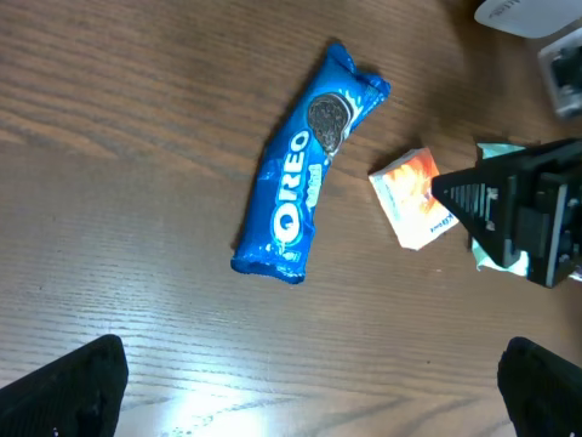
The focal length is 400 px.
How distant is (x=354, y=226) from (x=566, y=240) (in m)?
0.171

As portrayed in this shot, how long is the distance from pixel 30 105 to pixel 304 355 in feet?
0.936

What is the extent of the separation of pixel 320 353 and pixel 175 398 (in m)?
0.126

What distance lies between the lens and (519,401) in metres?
0.084

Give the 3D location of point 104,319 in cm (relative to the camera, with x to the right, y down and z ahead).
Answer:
(-14.1, 7.7, 30.5)

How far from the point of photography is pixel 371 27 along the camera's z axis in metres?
0.334

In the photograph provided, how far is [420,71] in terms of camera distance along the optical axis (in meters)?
0.348

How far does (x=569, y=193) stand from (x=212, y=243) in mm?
243

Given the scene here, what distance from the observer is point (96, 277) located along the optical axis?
0.302 m

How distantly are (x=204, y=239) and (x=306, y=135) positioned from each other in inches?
4.52

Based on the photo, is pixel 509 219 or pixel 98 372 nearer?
pixel 98 372

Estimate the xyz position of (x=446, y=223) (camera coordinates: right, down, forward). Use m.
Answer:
(0.136, 0.005, 0.335)

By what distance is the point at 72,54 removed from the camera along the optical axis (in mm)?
286

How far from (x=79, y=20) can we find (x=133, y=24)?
0.118 feet

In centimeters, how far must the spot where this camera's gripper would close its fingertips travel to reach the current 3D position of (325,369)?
27.7

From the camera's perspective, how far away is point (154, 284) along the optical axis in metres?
0.312

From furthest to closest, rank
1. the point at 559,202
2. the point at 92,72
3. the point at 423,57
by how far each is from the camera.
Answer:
1. the point at 423,57
2. the point at 92,72
3. the point at 559,202

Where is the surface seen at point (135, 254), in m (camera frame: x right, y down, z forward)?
(-0.119, 0.027, 0.307)

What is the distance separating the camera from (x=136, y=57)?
0.295 metres

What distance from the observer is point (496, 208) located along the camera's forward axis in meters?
0.226

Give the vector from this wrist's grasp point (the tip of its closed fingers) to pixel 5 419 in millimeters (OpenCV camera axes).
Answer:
(-48, -3, -33)

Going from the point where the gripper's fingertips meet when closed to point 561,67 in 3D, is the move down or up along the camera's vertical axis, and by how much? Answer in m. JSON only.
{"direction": "up", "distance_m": 0.112}

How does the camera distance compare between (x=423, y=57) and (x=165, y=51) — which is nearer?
(x=165, y=51)

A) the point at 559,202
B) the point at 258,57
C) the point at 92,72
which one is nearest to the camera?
the point at 559,202

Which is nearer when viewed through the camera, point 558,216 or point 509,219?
point 558,216

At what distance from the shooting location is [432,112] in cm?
35.5

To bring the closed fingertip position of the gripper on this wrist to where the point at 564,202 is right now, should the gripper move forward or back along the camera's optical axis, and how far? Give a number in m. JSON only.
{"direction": "forward", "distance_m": 0.097}
